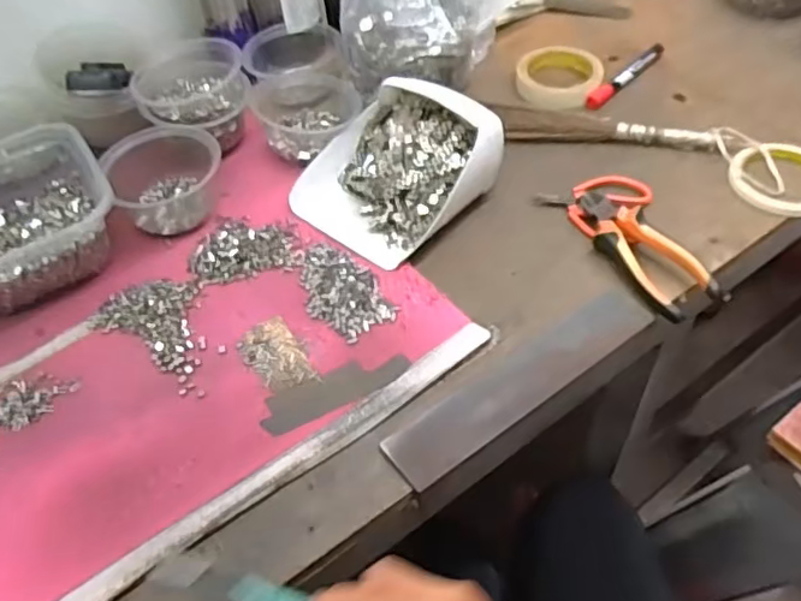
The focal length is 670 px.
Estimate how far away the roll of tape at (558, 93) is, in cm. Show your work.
Opposite edges: (514, 78), (604, 78)
Real size parallel to the image plane ≈ 10.4 cm
Apparent size = 604 − 514 = 90 px
Distance from the camera = focal length × real size / apparent size = 670 × 10.4 / 90 = 77.4 cm
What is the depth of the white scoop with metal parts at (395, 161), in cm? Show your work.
Opposite edges: (472, 98), (341, 244)
Real size parallel to the image plane ≈ 18.6 cm
Apparent size = √((472 − 341)² + (244 − 98)²) = 196 px
Distance from the camera = focal length × real size / apparent size = 670 × 18.6 / 196 = 63.6 cm
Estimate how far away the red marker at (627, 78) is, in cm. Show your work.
Opposite edges: (585, 107), (664, 48)
Real size parallel to the image plane ≈ 11.5 cm
Apparent size = √((664 − 585)² + (107 − 48)²) = 99 px
Distance from the camera = focal length × real size / apparent size = 670 × 11.5 / 99 = 77.8 cm
